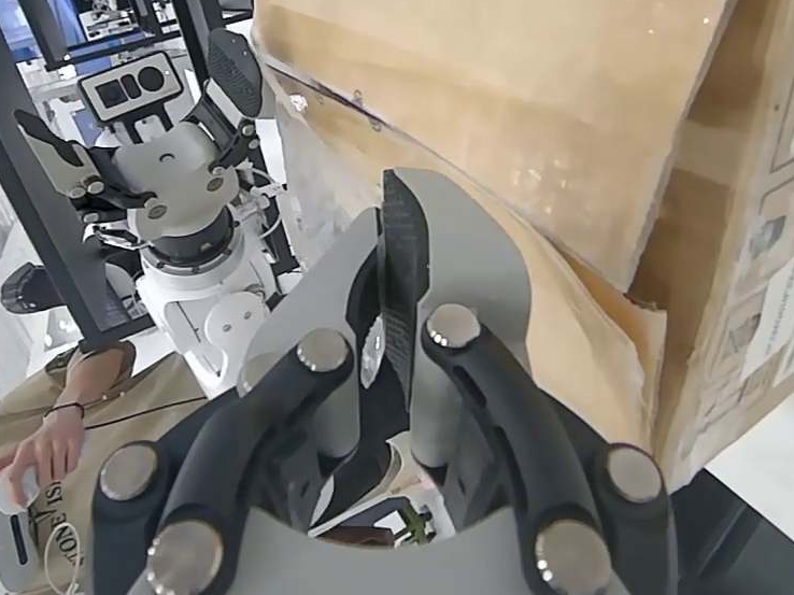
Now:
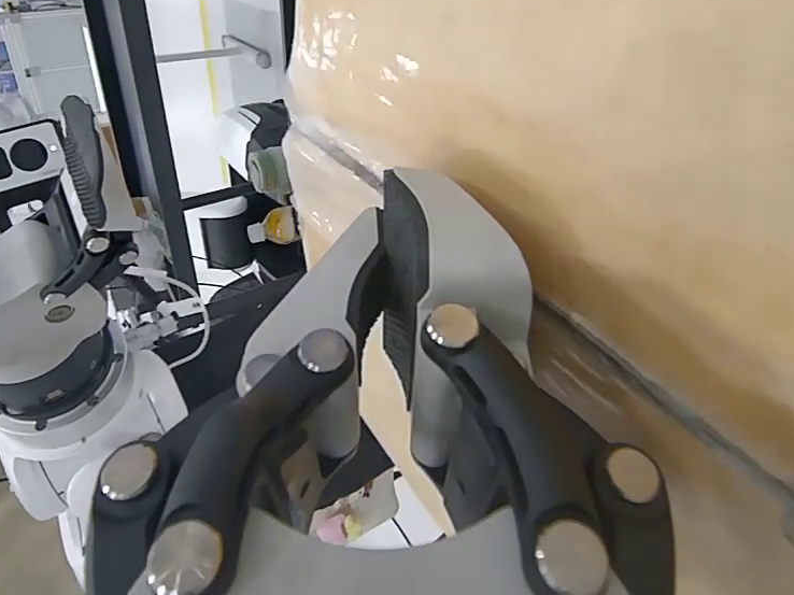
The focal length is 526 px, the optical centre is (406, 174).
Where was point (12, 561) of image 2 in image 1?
hidden
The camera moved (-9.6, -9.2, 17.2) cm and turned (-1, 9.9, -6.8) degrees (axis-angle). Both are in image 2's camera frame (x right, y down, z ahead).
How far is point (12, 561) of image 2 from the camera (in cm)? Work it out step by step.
Same point in image 1: hidden, so can't triangulate
Depth by eye ≈ 58.8 cm
